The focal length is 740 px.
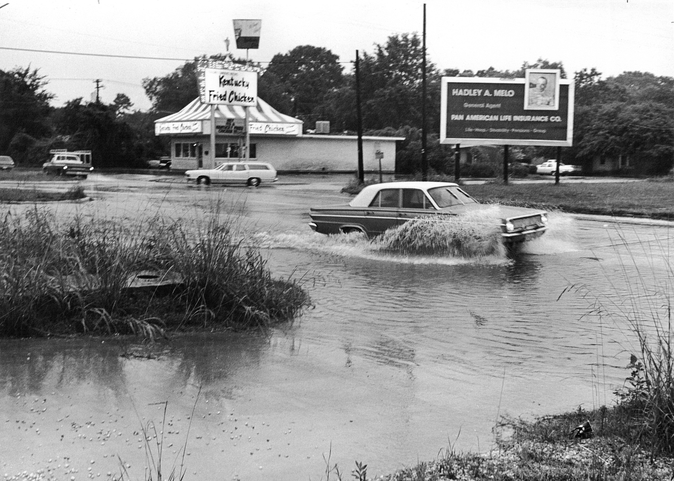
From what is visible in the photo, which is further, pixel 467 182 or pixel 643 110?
pixel 643 110

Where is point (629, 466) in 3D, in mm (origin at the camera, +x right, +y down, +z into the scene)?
(1560, 1207, 3955)

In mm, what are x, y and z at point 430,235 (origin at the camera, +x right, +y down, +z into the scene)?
(1676, -84, 13234)

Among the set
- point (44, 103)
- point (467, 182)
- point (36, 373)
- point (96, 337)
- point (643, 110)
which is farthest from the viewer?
point (44, 103)

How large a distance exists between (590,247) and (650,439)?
10990mm

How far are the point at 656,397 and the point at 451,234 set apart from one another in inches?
344

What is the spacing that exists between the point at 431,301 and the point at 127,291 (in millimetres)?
3909

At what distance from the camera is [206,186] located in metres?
39.5

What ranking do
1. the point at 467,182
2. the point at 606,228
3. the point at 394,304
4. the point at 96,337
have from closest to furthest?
the point at 96,337 → the point at 394,304 → the point at 606,228 → the point at 467,182

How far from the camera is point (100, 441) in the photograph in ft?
15.3

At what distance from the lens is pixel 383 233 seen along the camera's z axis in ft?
45.5

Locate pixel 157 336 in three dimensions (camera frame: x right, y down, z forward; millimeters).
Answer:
(-1758, 937, 7258)

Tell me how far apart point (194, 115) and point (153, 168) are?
14051 mm

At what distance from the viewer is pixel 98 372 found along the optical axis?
240 inches

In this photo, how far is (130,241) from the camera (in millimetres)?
8297

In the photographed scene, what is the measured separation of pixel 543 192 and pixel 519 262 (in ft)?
57.4

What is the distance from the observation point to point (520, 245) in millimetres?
13828

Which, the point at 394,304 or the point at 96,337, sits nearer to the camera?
the point at 96,337

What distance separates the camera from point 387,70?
7969 centimetres

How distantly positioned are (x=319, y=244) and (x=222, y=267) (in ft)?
22.5

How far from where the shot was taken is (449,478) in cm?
397

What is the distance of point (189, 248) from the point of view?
26.8ft

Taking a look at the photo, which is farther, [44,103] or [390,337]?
[44,103]
